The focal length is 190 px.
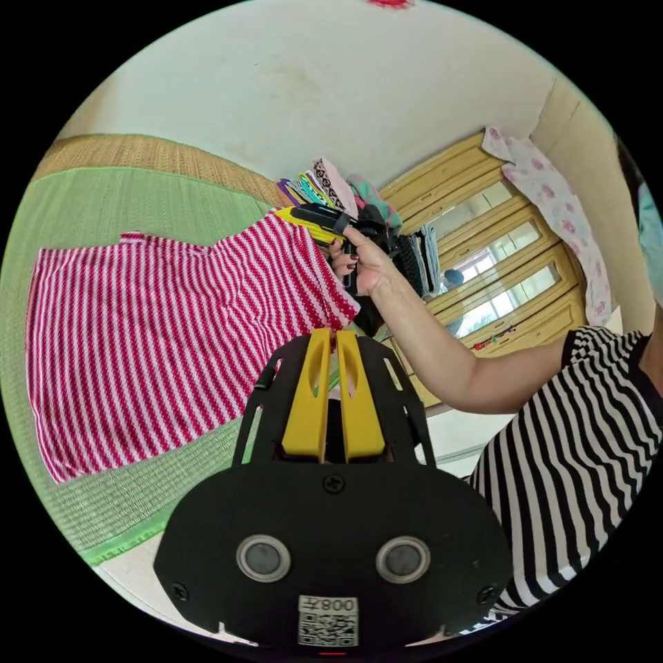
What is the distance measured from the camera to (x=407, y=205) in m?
1.421

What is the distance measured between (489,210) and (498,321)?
96.3cm

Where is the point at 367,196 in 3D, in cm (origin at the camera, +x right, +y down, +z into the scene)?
(23.3, -99.7, 114.7)

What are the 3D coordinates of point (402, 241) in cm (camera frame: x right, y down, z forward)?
(48.2, -68.3, 122.8)

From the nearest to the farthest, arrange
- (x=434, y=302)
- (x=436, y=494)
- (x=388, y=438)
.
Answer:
(x=436, y=494)
(x=388, y=438)
(x=434, y=302)

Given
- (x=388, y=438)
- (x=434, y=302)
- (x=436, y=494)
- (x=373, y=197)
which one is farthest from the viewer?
(x=434, y=302)

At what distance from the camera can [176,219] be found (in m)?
0.369

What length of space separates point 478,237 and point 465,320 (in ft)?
2.429

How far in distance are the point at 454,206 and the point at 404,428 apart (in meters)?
1.920

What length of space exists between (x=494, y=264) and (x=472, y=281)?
0.869ft

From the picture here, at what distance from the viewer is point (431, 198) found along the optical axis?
1.296 meters

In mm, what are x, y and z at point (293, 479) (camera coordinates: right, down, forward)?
(-12, 42, 48)

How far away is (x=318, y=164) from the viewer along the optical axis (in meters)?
0.856

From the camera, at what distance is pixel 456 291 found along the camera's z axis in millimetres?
1474

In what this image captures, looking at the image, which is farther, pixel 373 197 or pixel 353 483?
pixel 373 197

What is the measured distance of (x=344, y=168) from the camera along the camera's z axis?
1.112m

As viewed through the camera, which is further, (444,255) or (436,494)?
(444,255)

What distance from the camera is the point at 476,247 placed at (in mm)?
1285

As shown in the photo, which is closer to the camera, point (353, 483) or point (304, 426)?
point (353, 483)

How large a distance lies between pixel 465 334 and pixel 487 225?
99.1cm

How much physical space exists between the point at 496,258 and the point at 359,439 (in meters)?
1.937

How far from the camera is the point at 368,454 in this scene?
0.205ft

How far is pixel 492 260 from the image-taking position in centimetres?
125.4
